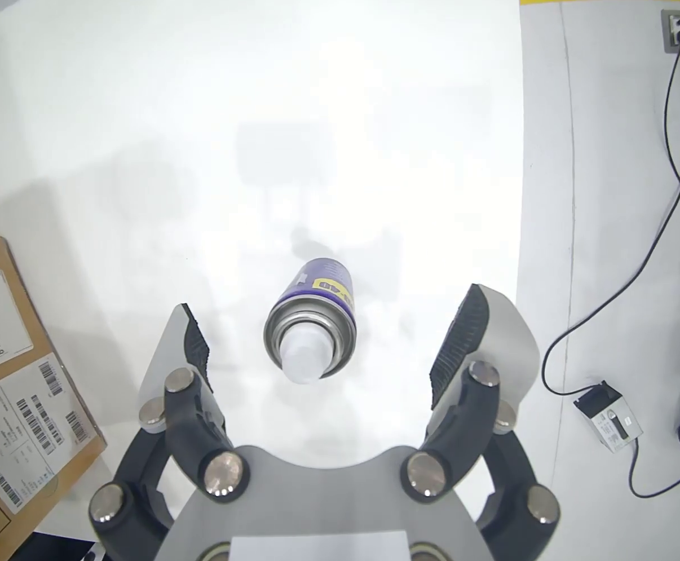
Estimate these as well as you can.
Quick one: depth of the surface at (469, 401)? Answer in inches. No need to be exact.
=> Looks like 3 inches.
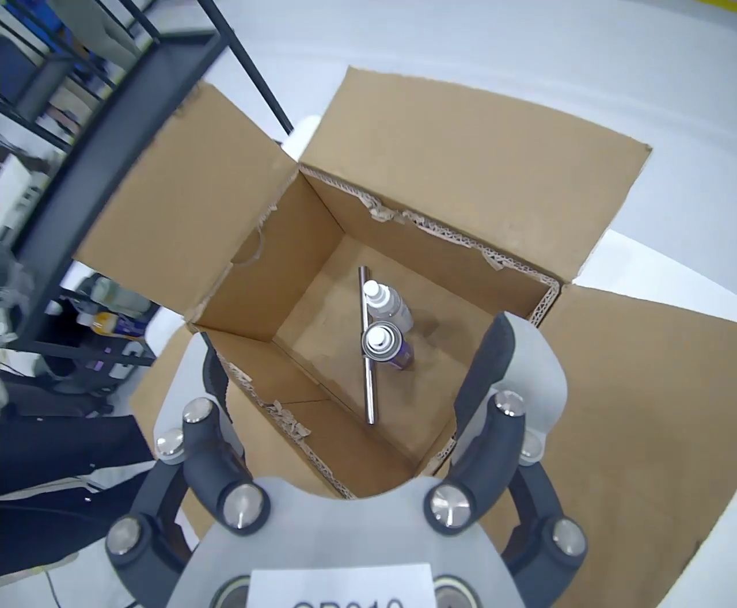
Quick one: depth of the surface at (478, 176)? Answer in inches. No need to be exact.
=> Looks like 9 inches.
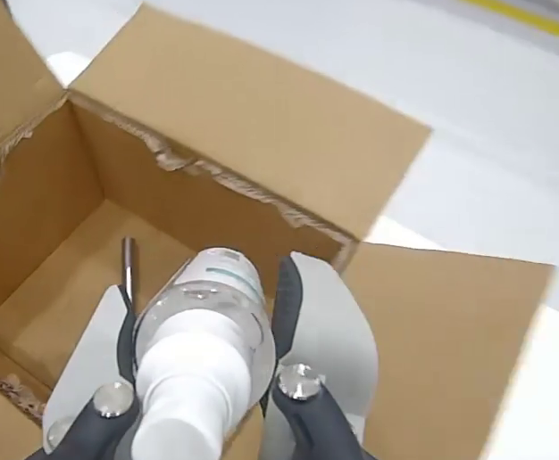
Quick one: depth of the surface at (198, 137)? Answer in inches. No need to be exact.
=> Looks like 14 inches.
